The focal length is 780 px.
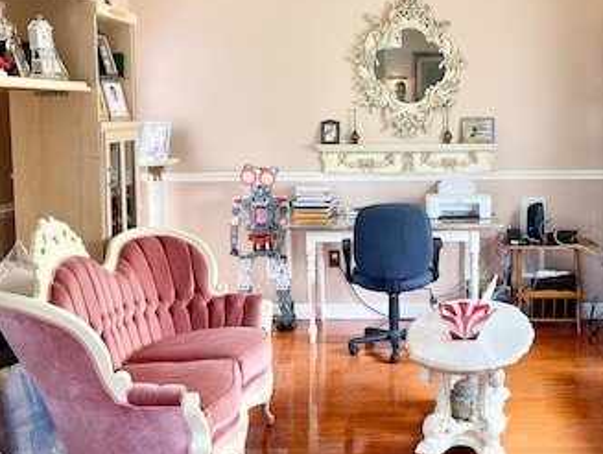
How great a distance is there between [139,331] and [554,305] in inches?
116

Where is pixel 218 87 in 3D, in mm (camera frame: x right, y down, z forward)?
(-573, -984, 5563)

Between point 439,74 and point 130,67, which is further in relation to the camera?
point 439,74

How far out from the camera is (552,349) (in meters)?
4.81

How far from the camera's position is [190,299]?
12.9ft

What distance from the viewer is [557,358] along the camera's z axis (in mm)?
4629

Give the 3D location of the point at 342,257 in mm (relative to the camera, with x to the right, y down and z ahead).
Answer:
(291, 211, 5463)

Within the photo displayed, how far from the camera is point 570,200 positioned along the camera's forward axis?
5363 millimetres

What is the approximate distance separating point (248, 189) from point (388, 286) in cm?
151

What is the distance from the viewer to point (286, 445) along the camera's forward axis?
366 cm

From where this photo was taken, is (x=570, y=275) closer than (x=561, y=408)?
No

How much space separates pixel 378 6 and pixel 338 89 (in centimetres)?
64

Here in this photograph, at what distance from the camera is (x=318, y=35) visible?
5.43 m

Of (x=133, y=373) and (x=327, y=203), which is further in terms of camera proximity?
(x=327, y=203)

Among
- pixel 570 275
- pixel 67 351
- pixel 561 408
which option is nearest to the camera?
pixel 67 351

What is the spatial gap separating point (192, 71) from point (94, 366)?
319 cm

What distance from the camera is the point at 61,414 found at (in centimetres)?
294

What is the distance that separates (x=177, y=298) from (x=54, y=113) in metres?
1.05

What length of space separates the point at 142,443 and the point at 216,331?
90 cm

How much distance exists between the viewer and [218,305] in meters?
3.90

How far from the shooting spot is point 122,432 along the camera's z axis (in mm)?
2878

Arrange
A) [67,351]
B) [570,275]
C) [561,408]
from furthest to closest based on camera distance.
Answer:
1. [570,275]
2. [561,408]
3. [67,351]

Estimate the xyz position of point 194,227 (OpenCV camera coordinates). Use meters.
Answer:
(-0.75, 0.00, 5.72)
